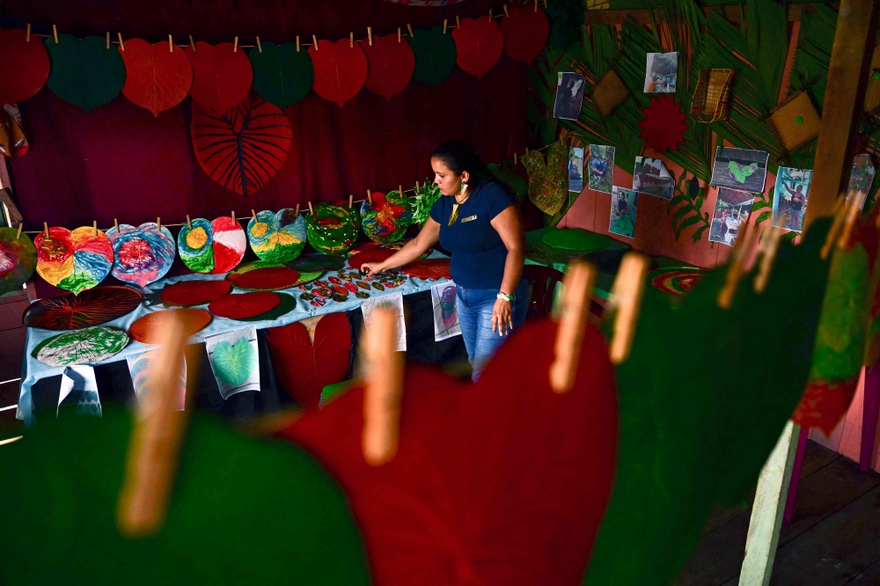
Query: Work out how far the table with light blue cloth is from the camera's viewpoint. Use metres. Tell me briefly.
Result: Close to 3.04 meters.
Query: longest dimension the photo of people at (790,198)
Use metres. Answer in a sentence.
Result: I'd say 0.27 meters.
Query: How far apart, point to point, are the woman's dark blue t-shirt at (474,236) and the photo of people at (790,198)? Use metres. Answer in a sentence.
Result: The distance is about 1.45 meters.
